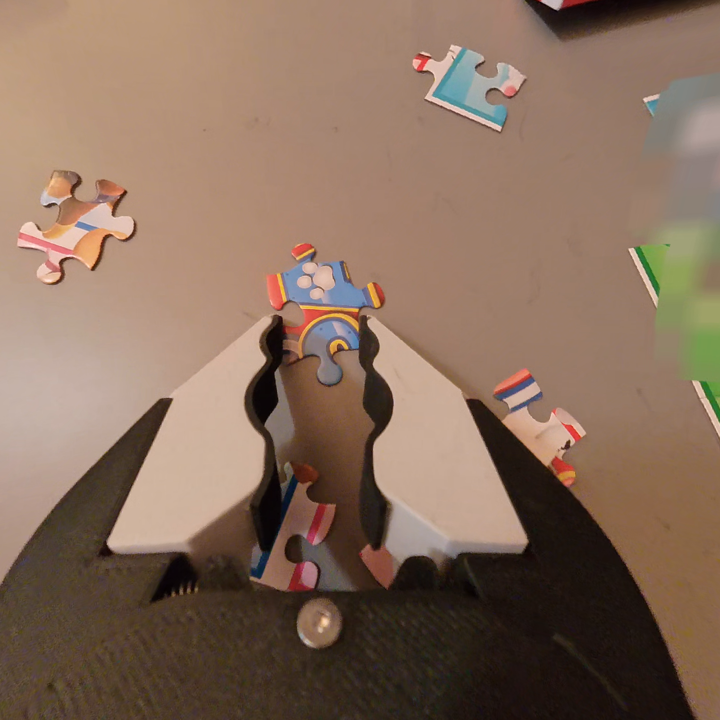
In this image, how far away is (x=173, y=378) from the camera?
14.2 centimetres

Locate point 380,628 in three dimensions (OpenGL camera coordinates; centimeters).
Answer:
(0.2, -3.5, -5.0)

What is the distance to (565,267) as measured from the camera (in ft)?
0.55

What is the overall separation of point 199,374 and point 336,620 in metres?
0.07

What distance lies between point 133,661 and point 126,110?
20.7 centimetres

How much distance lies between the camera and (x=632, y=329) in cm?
16.6

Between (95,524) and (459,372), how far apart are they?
12.8 cm

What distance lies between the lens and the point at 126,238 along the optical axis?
151 mm

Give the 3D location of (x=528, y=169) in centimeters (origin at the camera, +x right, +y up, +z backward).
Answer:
(7.3, 8.4, -17.7)

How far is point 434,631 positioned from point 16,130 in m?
0.24

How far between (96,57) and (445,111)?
163 mm

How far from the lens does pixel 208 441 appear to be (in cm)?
8.0

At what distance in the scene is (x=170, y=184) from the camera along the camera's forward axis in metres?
0.16

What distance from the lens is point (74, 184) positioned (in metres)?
0.15

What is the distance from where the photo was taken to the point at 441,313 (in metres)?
0.16

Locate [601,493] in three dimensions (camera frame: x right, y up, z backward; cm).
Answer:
(9.0, -5.0, -15.1)

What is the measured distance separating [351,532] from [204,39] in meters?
0.23

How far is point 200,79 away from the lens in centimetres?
17.0
